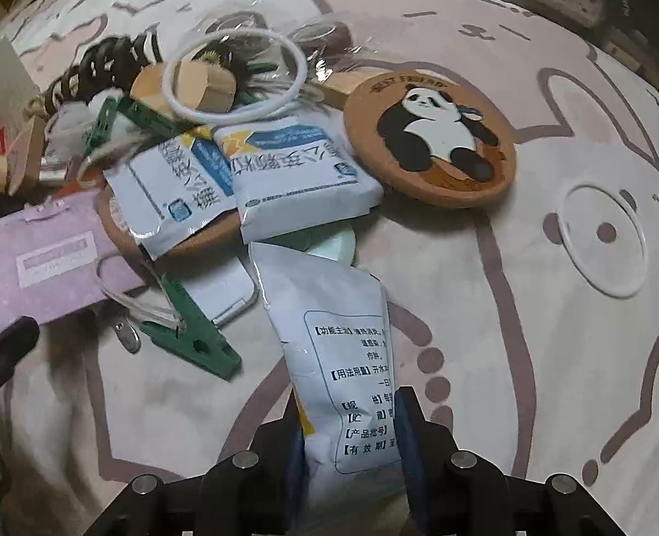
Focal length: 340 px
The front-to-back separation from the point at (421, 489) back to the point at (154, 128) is 94 millimetres.
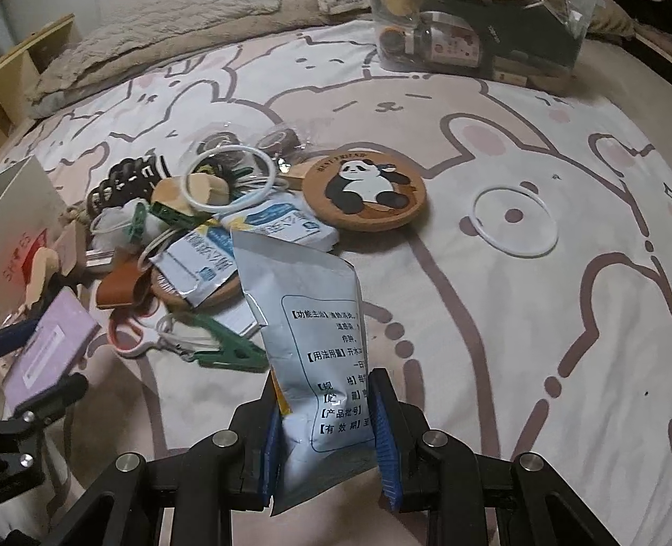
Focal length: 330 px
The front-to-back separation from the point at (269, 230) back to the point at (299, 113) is 150 millimetres.
